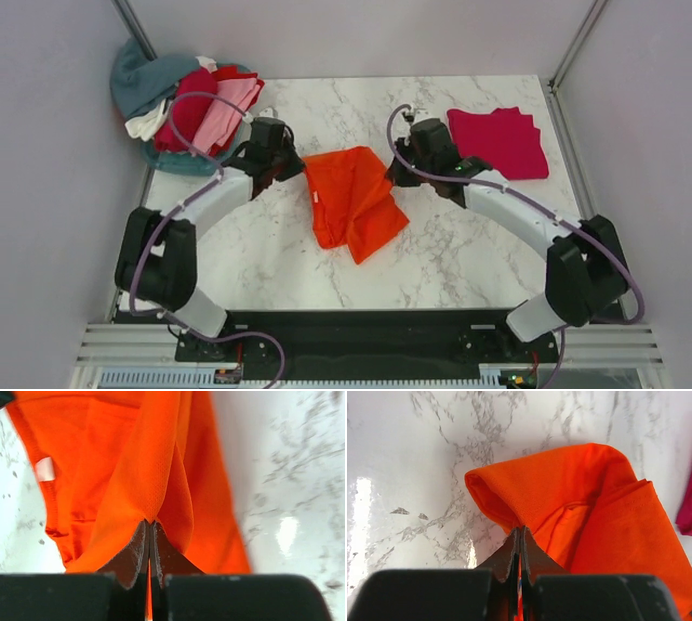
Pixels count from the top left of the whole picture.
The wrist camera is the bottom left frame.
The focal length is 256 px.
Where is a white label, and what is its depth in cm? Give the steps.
Location: (45, 468)
Edge pixels: (42, 459), (45, 481)
Apparent size = √((45 − 42)² + (481 − 459)²) = 22 px
True size ≈ 2.5 cm
Depth = focal length × true size / apparent size = 256 × 2.5 / 22 = 29.1 cm
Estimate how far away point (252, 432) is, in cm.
24.0
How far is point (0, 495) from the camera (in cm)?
37.5
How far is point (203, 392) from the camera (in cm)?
23.5
